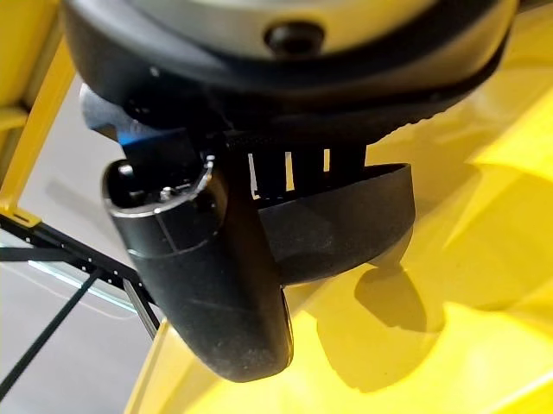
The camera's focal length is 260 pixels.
(1) Is pixel column 130, row 178 farther from the camera than pixel column 461, row 219, or is it the other way around?
1. pixel column 130, row 178
2. pixel column 461, row 219
Solution: 2. pixel column 461, row 219
(2) Is pixel column 234, row 330 farther from the camera than pixel column 414, row 26, or is it the other way around?
1. pixel column 234, row 330
2. pixel column 414, row 26
Solution: 1. pixel column 234, row 330
(3) Is pixel column 388, row 198 farther from the camera than pixel column 245, row 284, or is it the other way around?
1. pixel column 388, row 198
2. pixel column 245, row 284
Solution: 1. pixel column 388, row 198
